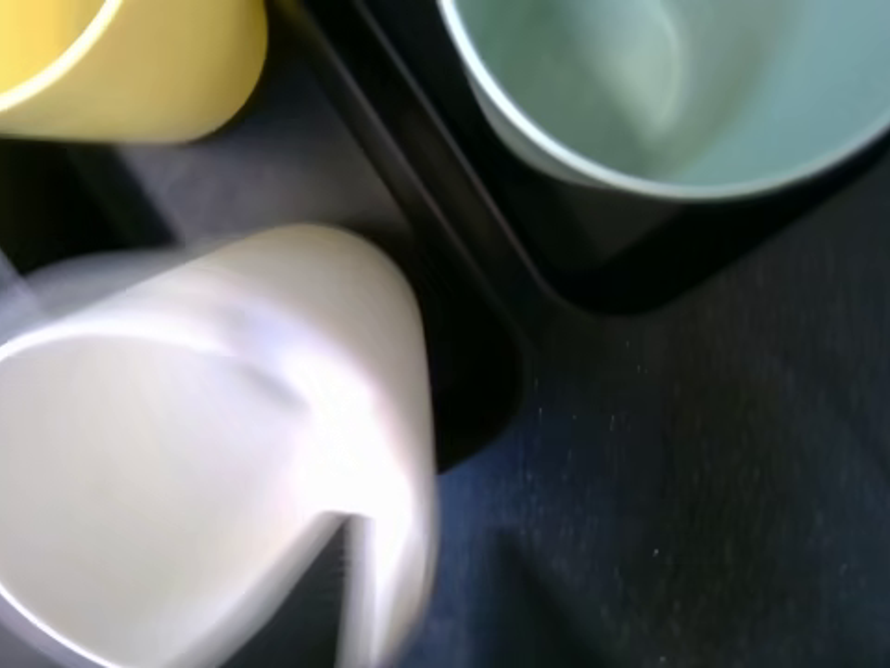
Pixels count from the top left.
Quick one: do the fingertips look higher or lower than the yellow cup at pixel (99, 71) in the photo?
Lower

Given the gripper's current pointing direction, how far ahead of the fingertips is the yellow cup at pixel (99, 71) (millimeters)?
22mm

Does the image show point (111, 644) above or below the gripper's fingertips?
Below

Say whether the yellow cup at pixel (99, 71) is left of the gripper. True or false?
True

